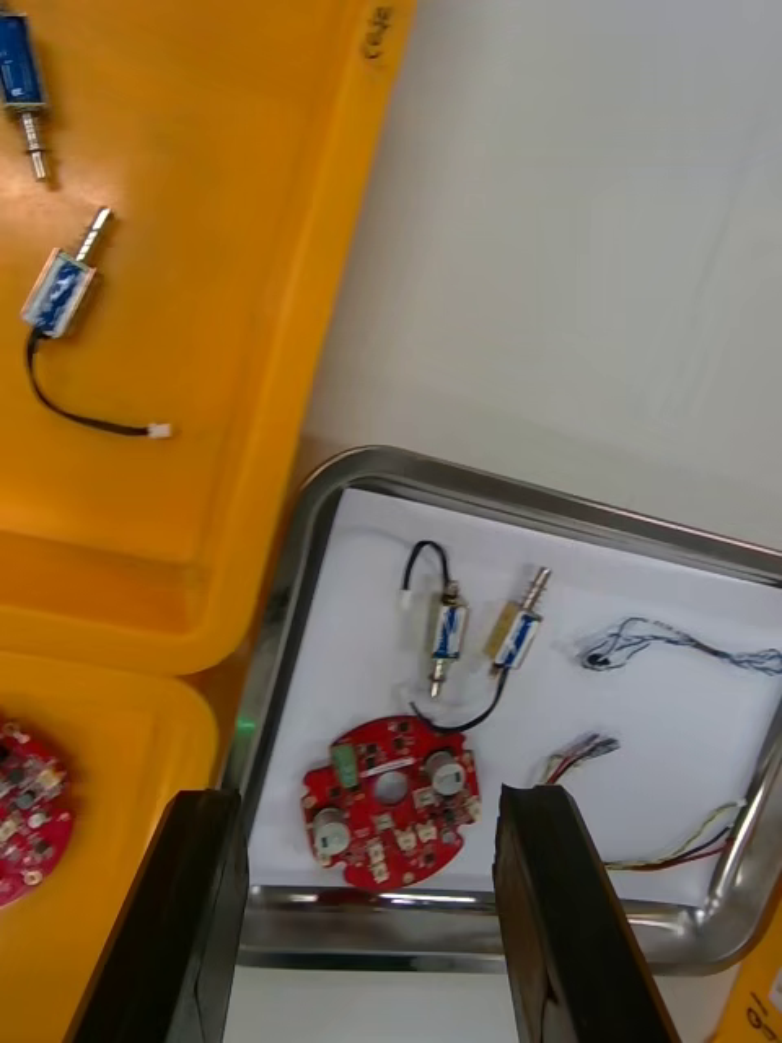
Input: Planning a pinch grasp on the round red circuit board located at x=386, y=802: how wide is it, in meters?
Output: About 0.090 m
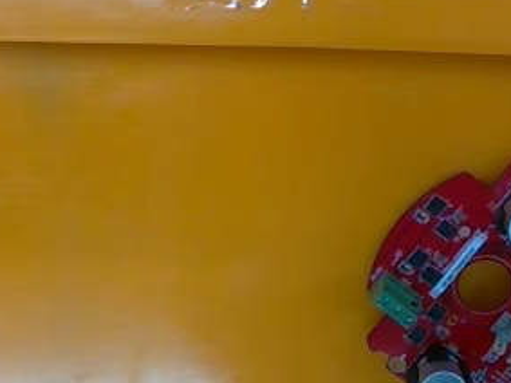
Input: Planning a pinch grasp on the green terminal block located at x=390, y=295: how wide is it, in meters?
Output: About 0.018 m
